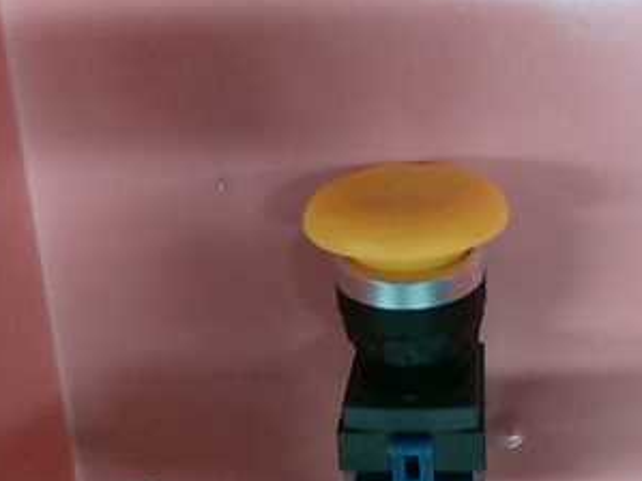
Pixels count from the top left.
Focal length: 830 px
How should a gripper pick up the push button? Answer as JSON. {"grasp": "close the jaws on opposite sides of the black body", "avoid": "pressing down on the domed cap", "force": "moderate"}
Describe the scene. A mushroom-shaped push button with a yellow-orange cap stands against a plain pinkish-red surface. Below the cap are a shiny silver collar and a black body with a blue part at the bottom. The image is slightly blurry, and soft shadows fall on the surface.
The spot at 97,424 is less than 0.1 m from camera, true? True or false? false
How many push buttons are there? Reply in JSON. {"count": 1}
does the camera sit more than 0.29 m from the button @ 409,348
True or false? false
